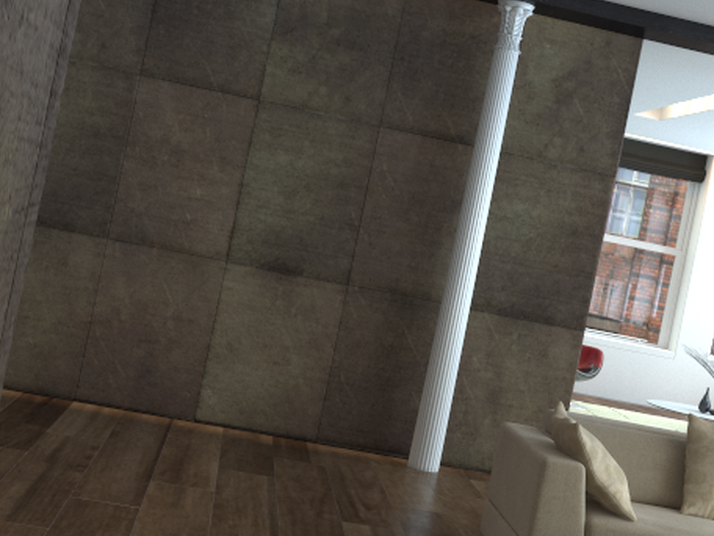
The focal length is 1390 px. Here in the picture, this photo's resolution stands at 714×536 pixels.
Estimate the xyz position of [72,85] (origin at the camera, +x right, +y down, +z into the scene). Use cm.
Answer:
(-169, -109, 847)

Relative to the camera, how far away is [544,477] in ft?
18.6

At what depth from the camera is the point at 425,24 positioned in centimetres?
861

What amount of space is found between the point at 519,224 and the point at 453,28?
129 cm

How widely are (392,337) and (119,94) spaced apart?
221 cm

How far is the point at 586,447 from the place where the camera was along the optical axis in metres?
5.70

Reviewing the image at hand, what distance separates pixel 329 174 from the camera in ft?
28.2

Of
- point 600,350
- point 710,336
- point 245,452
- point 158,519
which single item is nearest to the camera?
point 158,519

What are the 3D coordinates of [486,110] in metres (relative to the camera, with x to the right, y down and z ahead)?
(0.79, -0.96, 8.39)

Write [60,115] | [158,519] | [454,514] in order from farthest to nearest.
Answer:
1. [60,115]
2. [454,514]
3. [158,519]

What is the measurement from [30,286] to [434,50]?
9.28 feet

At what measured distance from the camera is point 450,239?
867cm

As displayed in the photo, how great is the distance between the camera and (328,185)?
339 inches

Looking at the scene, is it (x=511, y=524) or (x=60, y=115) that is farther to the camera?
(x=60, y=115)

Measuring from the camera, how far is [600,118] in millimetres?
8711

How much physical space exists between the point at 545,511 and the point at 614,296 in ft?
34.8

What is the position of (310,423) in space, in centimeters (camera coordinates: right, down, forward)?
(-28, 96, 866)

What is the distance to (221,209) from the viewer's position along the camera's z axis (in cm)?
856

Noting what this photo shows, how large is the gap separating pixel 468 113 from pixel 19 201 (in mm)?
7528

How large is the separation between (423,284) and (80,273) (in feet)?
6.80

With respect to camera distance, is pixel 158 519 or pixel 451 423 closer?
pixel 158 519

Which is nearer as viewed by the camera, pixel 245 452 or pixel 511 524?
pixel 511 524

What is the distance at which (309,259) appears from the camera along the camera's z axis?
8.62 meters
